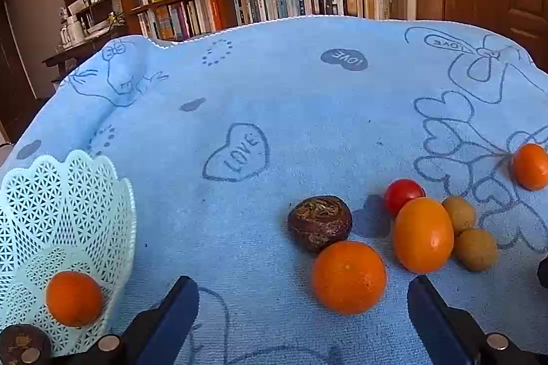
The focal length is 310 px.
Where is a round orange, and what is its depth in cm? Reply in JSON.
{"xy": [349, 277], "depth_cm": 14.3}
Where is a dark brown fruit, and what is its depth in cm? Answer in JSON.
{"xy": [320, 222], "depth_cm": 17.9}
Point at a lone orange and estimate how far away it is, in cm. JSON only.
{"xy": [531, 167], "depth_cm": 19.3}
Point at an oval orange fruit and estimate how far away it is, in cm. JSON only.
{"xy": [422, 234], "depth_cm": 15.7}
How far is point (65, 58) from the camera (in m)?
1.72
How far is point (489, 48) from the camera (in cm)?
41.4
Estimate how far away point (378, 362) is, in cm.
13.6
